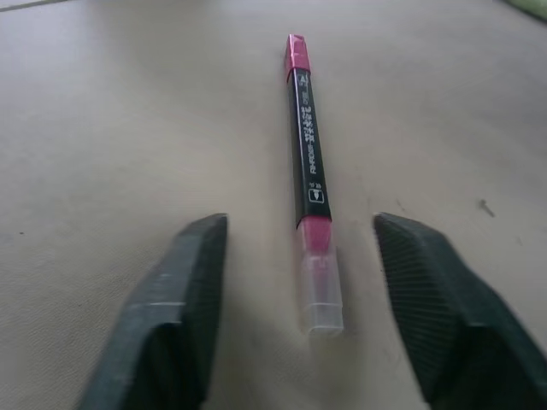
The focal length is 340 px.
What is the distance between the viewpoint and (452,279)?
2.63 inches

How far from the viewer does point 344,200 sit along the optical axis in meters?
0.119

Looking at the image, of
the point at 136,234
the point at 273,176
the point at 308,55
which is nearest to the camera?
the point at 136,234

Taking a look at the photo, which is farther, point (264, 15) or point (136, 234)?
point (264, 15)

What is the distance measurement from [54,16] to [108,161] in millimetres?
93

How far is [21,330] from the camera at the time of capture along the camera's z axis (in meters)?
0.075

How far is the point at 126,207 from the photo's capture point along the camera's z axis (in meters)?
0.099

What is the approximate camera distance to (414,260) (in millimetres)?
79

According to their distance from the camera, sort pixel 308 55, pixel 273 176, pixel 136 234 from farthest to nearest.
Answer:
pixel 308 55
pixel 273 176
pixel 136 234

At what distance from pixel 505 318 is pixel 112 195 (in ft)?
0.337

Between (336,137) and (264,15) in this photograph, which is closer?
(336,137)

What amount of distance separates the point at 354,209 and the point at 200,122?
0.065 metres

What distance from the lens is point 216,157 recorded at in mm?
118

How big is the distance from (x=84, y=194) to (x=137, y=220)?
0.77 inches

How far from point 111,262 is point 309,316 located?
0.054 metres

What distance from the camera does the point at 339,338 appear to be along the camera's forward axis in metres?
0.089

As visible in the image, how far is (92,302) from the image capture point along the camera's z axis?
8.1cm

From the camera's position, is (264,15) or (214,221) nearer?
(214,221)

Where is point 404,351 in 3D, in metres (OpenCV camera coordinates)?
(0.035, 0.039, 0.087)

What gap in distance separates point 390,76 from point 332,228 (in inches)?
4.29

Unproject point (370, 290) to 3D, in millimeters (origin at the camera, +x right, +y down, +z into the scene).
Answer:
(29, 26, 98)

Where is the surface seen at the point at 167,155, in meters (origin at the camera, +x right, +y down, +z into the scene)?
(-0.036, -0.017, 0.113)

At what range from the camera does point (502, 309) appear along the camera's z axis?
0.203 feet
